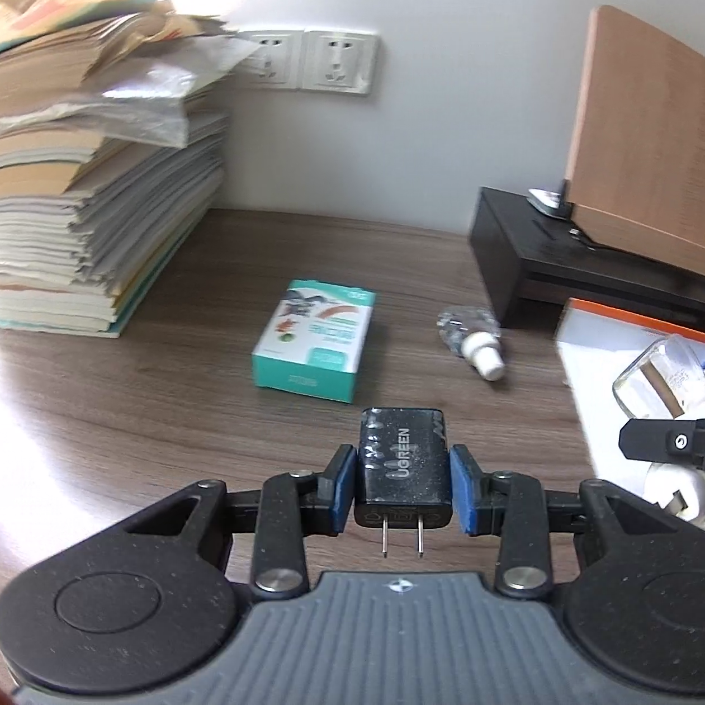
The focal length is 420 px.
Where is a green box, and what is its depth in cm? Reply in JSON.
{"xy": [307, 350], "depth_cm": 28.1}
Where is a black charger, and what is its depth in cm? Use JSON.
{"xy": [403, 481], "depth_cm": 13.8}
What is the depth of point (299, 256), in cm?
43.6
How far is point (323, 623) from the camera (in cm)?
5.1
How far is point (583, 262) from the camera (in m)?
0.369
